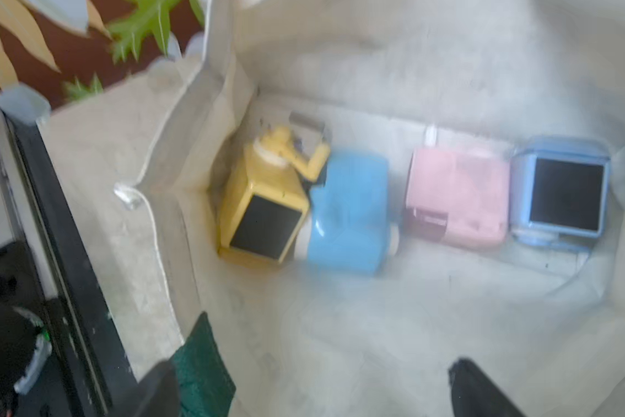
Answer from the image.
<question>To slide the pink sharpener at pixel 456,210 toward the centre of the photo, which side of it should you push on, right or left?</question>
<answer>right</answer>
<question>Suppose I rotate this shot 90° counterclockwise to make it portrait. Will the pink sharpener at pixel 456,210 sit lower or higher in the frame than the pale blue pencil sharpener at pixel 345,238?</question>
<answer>higher</answer>
